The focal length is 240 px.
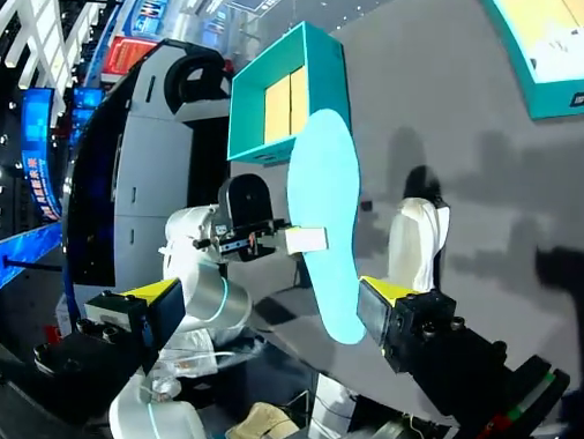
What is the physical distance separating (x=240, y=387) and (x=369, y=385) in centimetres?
282.0

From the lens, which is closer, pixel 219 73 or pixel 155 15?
pixel 219 73

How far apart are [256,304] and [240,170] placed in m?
0.525

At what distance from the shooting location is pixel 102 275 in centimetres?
194.6

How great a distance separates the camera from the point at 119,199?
78.58 inches

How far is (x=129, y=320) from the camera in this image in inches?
2.36

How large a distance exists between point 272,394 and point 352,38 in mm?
2791

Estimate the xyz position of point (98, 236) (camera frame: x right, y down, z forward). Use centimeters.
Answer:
(-194.5, 22.7, 192.1)

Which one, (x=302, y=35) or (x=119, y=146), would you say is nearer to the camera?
(x=302, y=35)

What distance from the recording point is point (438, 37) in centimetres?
33.0

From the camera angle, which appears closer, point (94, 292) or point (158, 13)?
point (94, 292)

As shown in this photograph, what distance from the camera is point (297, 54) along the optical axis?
1.896ft

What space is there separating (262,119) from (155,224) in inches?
79.55

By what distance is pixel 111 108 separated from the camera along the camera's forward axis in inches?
71.65

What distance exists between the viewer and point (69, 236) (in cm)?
170.4

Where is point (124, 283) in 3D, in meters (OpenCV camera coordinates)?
(-1.716, 0.719, 2.055)

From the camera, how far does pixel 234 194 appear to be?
0.301 m
